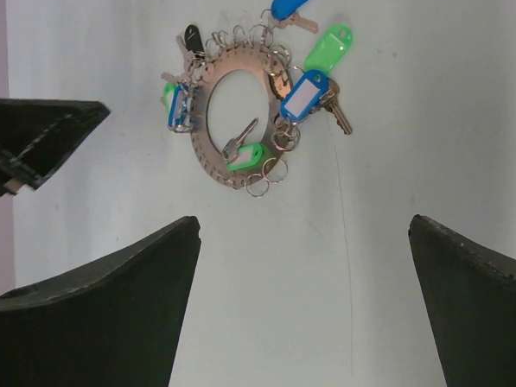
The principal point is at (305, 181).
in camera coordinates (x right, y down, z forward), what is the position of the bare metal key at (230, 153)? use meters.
(-0.075, -0.028, 0.369)
